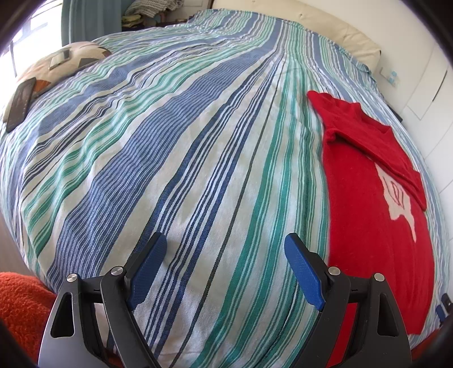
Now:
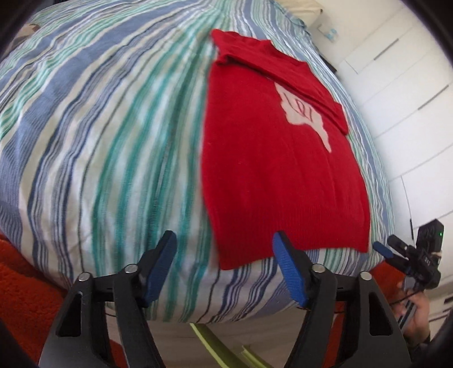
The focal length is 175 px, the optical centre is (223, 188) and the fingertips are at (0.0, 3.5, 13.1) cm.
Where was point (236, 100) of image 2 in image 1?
[353, 199]
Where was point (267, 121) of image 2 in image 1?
[378, 223]
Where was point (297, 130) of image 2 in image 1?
[396, 226]
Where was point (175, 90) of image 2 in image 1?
[299, 187]
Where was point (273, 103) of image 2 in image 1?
[379, 195]
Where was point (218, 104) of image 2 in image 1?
[340, 206]
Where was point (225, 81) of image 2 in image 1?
[339, 170]
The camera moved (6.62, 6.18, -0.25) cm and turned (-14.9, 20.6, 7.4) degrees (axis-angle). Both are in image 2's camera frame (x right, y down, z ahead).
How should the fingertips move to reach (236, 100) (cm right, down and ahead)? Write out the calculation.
Same point in image 1: (353, 199)
Lens distortion: too large to triangulate
Depth by eye ≈ 20.6 cm
Right of the camera ≈ 1.7 cm
Down from the camera ≈ -11.4 cm
From the fingertips = (right, down, depth) - fingertips = (1.7, -11.4, 20.6) - (0.0, 3.5, 13.1) = (1.7, -14.9, 7.5) cm
Would the fingertips close on that exact spot? no
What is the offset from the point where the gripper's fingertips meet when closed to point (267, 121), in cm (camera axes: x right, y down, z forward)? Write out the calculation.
Same point in image 1: (378, 223)
Lens distortion: too large to triangulate
Depth by eye ≈ 21.0 cm
Right of the camera ≈ 5.8 cm
Down from the camera ≈ -8.8 cm
From the fingertips = (right, down, depth) - fingertips = (5.8, -8.8, 21.0) - (0.0, 3.5, 13.1) = (5.8, -12.3, 7.9) cm
Would the fingertips close on that exact spot? no
